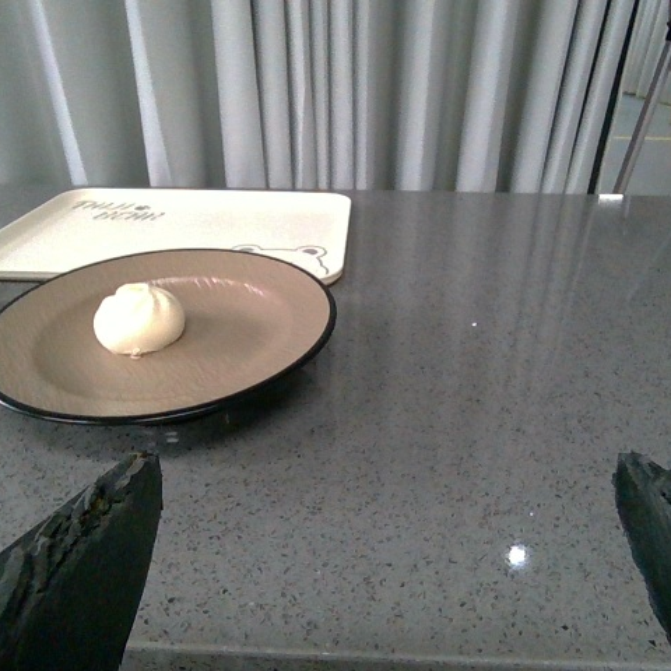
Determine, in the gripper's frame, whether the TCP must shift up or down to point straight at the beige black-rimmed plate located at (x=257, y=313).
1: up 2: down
2
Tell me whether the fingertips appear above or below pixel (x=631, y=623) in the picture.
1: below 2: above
2
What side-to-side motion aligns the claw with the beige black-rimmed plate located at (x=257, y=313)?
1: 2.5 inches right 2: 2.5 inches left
2
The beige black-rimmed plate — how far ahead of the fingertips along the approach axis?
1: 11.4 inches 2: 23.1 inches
1
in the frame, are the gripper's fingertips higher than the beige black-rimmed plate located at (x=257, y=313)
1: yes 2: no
2
